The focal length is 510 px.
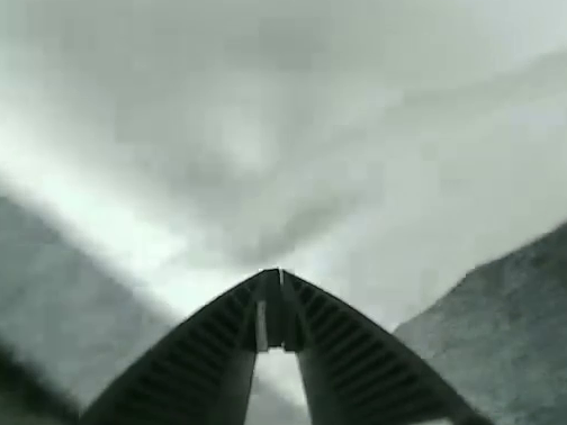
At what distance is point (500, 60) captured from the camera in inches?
4.74

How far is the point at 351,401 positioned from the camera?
0.088 meters

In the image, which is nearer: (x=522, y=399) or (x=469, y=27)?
(x=469, y=27)

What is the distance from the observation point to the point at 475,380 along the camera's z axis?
0.603 feet

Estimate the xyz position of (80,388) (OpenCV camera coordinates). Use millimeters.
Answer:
(-67, 58, 174)

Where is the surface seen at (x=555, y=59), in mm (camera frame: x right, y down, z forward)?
(67, -38, 121)

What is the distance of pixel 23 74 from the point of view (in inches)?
4.62

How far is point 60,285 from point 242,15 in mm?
94

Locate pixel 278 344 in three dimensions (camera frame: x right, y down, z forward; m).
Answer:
(-0.001, 0.032, 0.123)

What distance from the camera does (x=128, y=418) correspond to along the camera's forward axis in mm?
84

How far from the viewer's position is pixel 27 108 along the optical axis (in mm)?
122

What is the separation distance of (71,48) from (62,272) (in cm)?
6.5

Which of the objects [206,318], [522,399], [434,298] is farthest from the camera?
[522,399]

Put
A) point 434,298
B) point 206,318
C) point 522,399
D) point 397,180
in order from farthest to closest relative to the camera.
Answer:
1. point 522,399
2. point 434,298
3. point 397,180
4. point 206,318

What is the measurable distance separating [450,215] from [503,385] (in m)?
0.082

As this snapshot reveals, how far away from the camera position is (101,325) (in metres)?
0.161

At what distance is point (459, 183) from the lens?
13.9cm

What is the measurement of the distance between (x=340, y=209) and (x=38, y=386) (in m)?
0.108

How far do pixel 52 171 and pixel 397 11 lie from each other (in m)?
0.093

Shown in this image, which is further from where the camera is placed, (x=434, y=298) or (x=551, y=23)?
(x=434, y=298)

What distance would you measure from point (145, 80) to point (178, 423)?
75 mm

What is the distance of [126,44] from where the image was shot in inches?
4.51

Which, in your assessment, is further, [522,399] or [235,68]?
[522,399]
